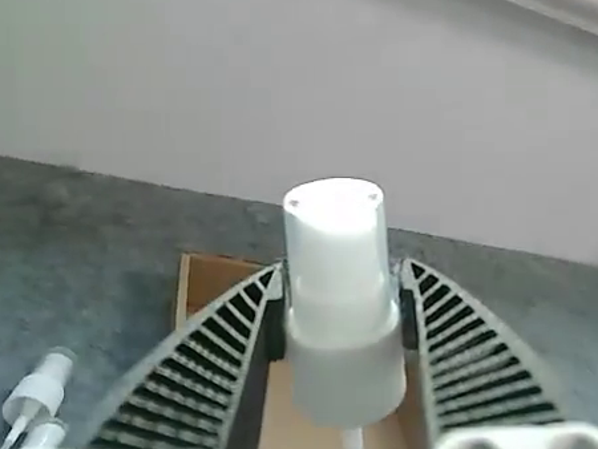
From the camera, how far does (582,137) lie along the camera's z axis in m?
0.57

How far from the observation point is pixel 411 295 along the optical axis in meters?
0.12

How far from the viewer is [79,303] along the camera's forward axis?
14.80 inches

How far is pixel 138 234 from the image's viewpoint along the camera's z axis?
1.467ft

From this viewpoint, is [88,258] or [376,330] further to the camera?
[88,258]

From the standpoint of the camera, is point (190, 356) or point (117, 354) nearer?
point (190, 356)

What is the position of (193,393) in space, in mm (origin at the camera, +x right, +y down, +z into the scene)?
(-16, 26, 96)

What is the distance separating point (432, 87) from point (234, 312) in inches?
17.25

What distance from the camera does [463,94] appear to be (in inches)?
20.55

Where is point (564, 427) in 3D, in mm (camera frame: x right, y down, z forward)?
(35, 27, 80)

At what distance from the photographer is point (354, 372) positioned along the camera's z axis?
0.12 metres

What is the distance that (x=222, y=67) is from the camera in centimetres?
47.1

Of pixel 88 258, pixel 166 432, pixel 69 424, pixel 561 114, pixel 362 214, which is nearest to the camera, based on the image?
pixel 166 432

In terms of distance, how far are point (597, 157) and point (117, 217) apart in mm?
459

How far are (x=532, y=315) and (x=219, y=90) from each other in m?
0.33

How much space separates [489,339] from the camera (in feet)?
0.33

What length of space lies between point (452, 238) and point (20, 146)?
1.321ft

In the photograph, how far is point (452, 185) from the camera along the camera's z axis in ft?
1.88

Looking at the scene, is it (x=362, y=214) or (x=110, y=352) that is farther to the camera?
(x=110, y=352)

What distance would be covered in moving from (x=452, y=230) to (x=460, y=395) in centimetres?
53.1

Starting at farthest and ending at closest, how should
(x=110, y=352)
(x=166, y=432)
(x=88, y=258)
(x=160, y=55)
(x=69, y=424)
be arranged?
(x=160, y=55)
(x=88, y=258)
(x=110, y=352)
(x=69, y=424)
(x=166, y=432)

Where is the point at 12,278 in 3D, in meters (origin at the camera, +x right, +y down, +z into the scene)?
(-0.172, 0.032, 0.376)
